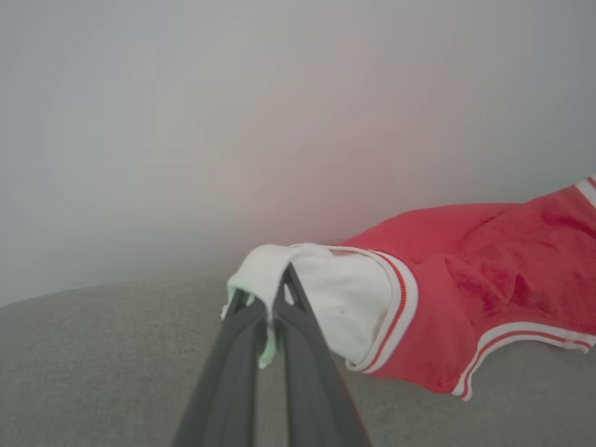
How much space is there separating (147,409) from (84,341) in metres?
0.090

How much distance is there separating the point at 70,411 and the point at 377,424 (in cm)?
22.3

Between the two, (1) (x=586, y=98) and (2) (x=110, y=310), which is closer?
(2) (x=110, y=310)

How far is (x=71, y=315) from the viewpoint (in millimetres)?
269

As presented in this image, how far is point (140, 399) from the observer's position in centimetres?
22.0

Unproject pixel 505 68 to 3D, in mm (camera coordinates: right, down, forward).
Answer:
(206, -154, 308)

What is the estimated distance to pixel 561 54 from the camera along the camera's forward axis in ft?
0.995

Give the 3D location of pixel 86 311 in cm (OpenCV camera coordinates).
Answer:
(-20.0, 8.4, 27.3)

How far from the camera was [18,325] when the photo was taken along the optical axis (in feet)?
0.859

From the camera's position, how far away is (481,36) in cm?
27.8

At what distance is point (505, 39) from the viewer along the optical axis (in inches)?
11.13

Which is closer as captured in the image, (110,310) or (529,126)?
(110,310)

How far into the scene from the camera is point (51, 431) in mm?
202

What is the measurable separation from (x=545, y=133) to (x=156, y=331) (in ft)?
1.602

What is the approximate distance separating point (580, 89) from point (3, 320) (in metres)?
0.649

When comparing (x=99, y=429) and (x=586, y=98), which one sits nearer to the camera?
(x=99, y=429)

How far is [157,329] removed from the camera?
0.260 meters
